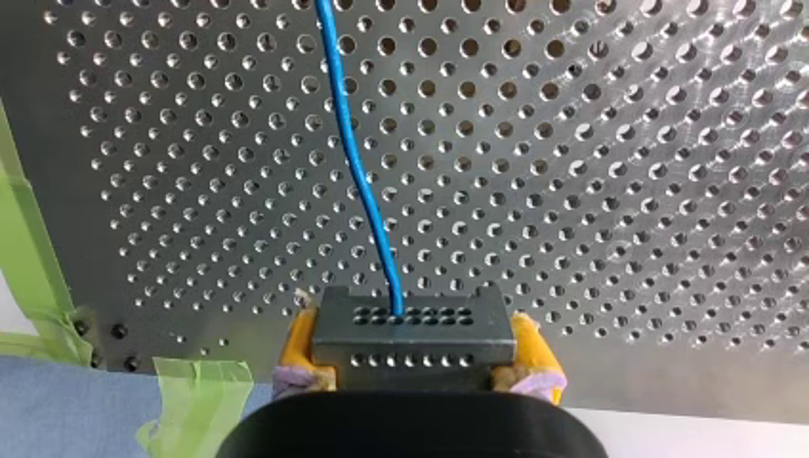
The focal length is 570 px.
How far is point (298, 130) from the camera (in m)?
0.30
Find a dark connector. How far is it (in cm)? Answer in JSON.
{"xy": [409, 331], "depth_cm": 11.6}
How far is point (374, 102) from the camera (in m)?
0.29
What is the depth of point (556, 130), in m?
0.29
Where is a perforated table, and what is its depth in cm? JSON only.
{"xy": [619, 191], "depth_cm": 30.3}
